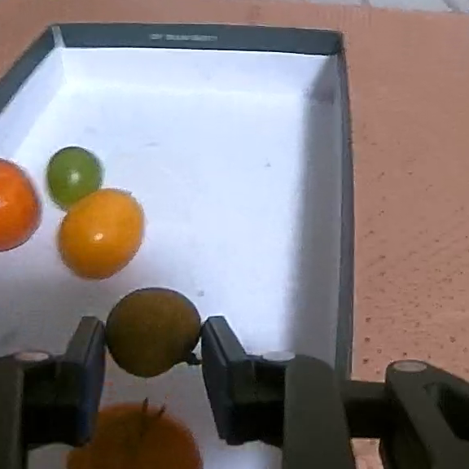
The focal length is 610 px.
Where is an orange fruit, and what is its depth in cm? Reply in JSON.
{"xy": [100, 231], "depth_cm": 23.0}
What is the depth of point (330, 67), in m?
0.318
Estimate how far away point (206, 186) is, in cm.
28.6
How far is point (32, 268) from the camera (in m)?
0.252
